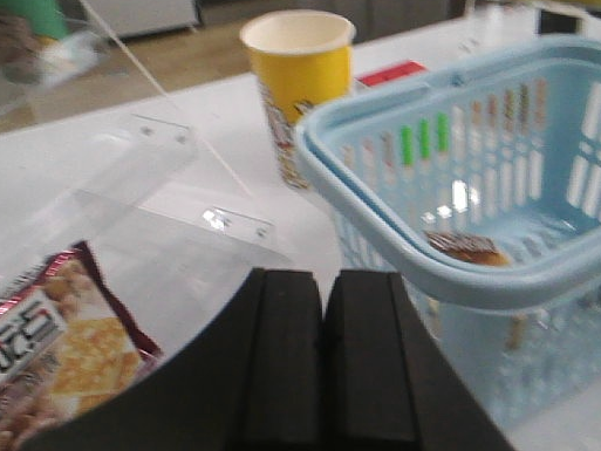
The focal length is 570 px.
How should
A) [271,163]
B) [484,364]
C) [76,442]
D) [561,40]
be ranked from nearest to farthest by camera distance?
[76,442] → [484,364] → [561,40] → [271,163]

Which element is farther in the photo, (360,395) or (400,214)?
(400,214)

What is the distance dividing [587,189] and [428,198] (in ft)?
0.536

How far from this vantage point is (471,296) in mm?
289

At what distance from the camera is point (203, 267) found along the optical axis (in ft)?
1.966

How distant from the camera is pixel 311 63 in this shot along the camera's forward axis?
0.571 metres

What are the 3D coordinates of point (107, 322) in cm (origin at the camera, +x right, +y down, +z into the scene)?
(-14.6, 7.3, 45.2)

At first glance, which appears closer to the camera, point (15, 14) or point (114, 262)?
point (15, 14)

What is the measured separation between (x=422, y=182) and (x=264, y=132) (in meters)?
0.351

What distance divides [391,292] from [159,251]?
546 mm

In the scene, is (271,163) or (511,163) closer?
(511,163)

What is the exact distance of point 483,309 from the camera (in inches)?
11.46

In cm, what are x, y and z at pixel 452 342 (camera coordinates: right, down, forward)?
(9.3, 7.1, 35.2)

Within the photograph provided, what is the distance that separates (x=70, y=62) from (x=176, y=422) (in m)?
0.517

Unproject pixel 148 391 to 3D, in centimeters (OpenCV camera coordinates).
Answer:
(-1.9, 2.1, 7.5)

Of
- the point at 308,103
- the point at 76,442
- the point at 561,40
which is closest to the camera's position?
the point at 76,442

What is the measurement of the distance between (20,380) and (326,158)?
0.249 meters

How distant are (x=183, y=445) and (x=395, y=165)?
44.1 centimetres

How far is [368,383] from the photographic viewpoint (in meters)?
0.081

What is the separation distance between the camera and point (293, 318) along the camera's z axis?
0.325ft

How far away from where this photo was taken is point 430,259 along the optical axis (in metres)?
0.300

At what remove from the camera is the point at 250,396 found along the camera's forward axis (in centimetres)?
8.0

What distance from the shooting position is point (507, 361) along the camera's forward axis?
14.13 inches
